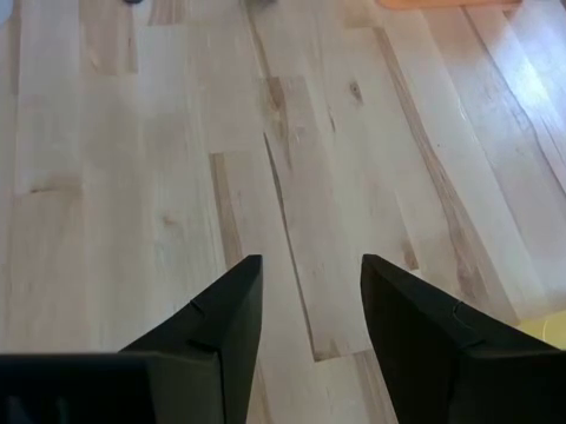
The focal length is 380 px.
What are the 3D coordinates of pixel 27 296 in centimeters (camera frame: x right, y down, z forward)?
(-15.5, 5.1, 23.3)

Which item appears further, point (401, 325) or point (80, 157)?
point (80, 157)

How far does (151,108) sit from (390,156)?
18.7 centimetres

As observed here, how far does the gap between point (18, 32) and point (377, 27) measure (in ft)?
0.991

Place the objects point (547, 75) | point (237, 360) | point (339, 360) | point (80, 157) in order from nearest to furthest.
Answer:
point (237, 360)
point (339, 360)
point (80, 157)
point (547, 75)

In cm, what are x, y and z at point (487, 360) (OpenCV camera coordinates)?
(2.9, 2.1, 5.4)

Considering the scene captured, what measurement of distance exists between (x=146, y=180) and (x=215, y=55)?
0.405ft

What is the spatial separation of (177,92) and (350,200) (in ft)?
0.518

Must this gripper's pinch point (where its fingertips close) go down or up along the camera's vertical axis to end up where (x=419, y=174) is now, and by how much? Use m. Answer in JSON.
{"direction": "up", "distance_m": 0.047}

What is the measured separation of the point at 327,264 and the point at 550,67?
0.971 ft

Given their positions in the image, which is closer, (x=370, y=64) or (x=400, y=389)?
(x=400, y=389)

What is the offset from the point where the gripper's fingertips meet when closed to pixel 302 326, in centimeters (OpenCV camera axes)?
(0.1, 5.5, 13.6)

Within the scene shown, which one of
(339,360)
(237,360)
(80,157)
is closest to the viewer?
(237,360)

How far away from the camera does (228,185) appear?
0.276 meters

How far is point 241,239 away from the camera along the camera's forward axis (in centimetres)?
26.2

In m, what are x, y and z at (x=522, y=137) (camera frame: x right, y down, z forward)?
(0.204, -0.064, 0.322)

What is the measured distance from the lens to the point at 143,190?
267mm

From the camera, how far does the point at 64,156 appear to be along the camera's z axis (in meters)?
0.270

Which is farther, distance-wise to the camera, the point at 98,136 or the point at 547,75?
the point at 547,75

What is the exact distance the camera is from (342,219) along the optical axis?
10.86 inches

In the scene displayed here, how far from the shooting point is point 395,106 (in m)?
0.319

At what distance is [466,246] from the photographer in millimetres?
279

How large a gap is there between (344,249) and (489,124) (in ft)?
0.576

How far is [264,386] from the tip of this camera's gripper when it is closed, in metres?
0.150

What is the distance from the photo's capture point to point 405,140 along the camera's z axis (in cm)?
30.7

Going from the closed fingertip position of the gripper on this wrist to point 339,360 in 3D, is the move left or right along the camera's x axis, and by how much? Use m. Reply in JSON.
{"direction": "right", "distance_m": 0.024}

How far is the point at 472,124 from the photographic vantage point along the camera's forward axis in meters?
0.321
